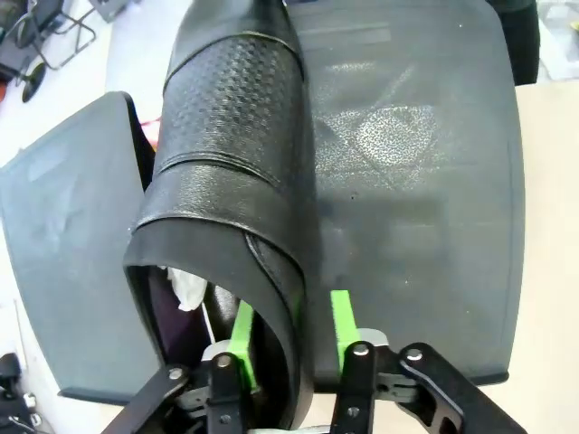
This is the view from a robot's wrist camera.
1. how far away is point (144, 177) from the camera in this shot
In centimetres, please. No need to be exact. Number only.
21
2. Tell me by how much point (26, 339) is farther from the camera than point (478, 346). In centimetres, please. No need to be exact. Number only.
145
3. Point (556, 287) or point (244, 165), which one's closer?
point (244, 165)
4. Which has the larger distance to the camera, point (62, 109) or point (531, 306)?
point (62, 109)
